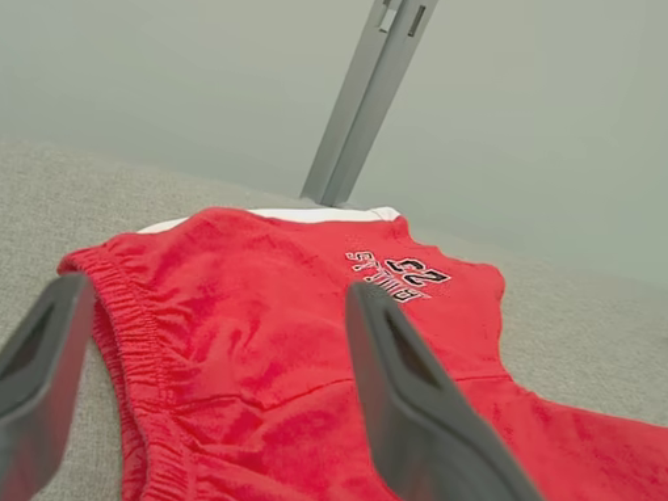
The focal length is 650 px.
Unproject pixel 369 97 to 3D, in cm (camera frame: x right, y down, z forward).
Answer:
(3.8, -17.4, 76.8)

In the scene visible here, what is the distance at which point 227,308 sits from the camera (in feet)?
0.954

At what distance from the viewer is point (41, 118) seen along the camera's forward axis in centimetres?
65.7

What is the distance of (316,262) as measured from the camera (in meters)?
0.355

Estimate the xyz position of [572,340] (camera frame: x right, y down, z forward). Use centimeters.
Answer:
(14.3, 5.6, 42.9)

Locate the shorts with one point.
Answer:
(278,471)

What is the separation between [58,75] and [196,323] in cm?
48.3

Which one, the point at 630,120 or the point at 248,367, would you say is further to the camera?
the point at 630,120

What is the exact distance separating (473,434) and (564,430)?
0.848 ft

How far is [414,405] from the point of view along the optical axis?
0.281ft

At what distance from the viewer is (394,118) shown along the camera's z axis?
786mm

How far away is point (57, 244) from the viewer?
0.305 meters

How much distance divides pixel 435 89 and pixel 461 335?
481 mm

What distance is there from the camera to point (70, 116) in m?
0.666

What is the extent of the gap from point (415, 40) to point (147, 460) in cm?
64.2

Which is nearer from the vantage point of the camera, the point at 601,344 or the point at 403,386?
the point at 403,386

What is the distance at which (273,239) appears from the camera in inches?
13.77

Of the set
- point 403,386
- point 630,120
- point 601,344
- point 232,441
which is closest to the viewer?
point 403,386
